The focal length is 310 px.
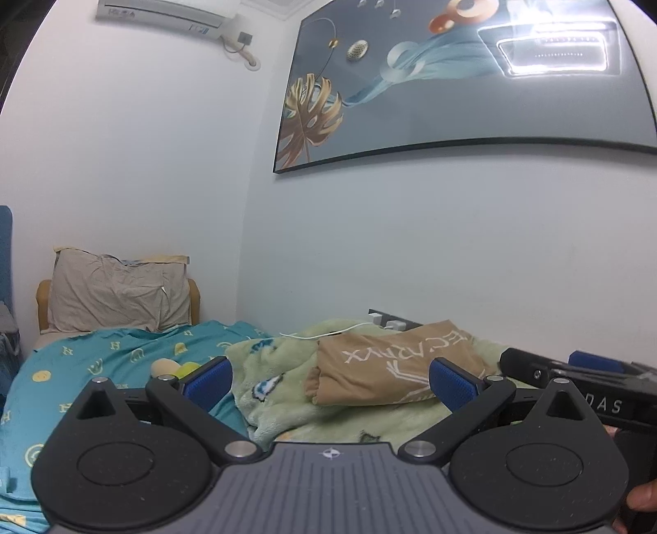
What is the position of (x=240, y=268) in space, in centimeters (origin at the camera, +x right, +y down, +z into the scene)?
(-50.6, -11.0, 166.0)

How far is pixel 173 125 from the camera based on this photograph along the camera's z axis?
1.267 metres

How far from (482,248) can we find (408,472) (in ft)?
2.457

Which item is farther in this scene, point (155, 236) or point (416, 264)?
point (155, 236)

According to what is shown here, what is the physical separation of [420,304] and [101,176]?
4.811ft

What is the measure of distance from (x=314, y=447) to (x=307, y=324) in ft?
3.834

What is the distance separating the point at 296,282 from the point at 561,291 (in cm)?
97.8

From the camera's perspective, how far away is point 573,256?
0.518 meters

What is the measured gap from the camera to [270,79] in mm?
1514

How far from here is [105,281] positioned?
102.6 centimetres

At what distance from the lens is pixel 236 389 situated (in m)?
0.631

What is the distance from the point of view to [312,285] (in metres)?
1.194

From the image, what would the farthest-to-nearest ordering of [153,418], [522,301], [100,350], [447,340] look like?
1. [100,350]
2. [522,301]
3. [447,340]
4. [153,418]

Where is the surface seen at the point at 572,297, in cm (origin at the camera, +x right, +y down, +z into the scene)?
(52.6, 2.0, 52.2)

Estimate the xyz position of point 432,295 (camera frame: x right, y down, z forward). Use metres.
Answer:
(0.274, 0.020, 0.809)

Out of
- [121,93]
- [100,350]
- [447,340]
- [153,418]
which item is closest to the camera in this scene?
[153,418]

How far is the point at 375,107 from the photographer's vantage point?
0.908 meters

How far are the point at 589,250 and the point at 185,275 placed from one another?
1.513m

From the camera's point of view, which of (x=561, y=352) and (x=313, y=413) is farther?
(x=561, y=352)

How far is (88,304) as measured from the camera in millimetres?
955

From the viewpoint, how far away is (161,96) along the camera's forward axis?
3.851 feet

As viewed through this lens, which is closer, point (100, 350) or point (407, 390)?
point (407, 390)

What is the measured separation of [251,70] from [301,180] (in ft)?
3.075
